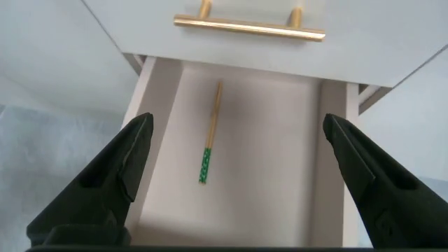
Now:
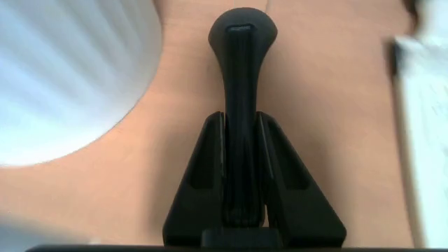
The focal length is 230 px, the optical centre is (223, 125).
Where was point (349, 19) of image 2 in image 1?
out of view
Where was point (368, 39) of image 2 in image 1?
out of view
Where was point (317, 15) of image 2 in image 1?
out of view
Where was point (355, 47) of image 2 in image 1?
out of view
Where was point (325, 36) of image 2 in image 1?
out of view
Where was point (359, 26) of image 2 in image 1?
out of view
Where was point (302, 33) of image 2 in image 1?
out of view
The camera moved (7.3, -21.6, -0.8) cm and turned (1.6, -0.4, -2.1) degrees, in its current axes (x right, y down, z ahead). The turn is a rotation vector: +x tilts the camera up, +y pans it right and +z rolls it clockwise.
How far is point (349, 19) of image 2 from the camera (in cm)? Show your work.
Match in image 1: out of view, so can't triangulate
Estimated depth ≈ 16.9 cm
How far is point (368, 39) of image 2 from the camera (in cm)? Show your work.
Match in image 1: out of view, so can't triangulate
Estimated depth ≈ 16.1 cm
